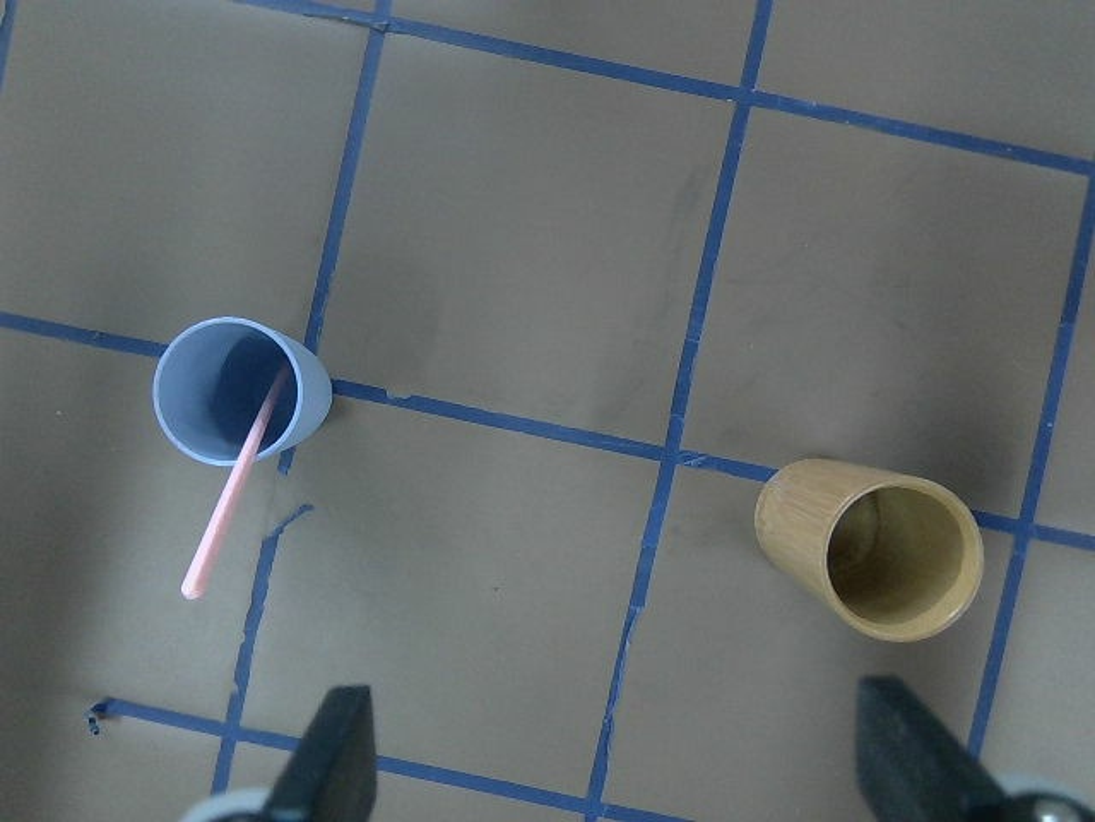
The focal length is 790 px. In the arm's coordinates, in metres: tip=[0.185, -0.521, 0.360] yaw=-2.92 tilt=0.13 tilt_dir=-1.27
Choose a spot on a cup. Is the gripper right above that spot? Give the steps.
Cup: pixel (876, 540)
Going straight down, the gripper lands at: (578, 521)
Error right in the picture ≈ 0.191 m
Error up in the picture ≈ -0.014 m
Picture right, in the arm's axes = (cos(yaw), sin(yaw)) = (cos(-2.92), sin(-2.92)) = (-0.976, -0.220)
Picture up, in the arm's axes = (-sin(yaw), cos(yaw)) = (0.220, -0.976)
Move = error right · picture right + error up · picture up = 0.191 · (-0.976, -0.220) + (-0.014) · (0.220, -0.976) = (-0.189, -0.028) m
New position = tip + move = (0.185, -0.521) + (-0.189, -0.028) = (-0.004, -0.549) m
Distance to move = √((-0.189)² + (-0.028)²) = 0.191 m
Lined up (within 0.02 m)? 0.191 ≥ 0.02, so no
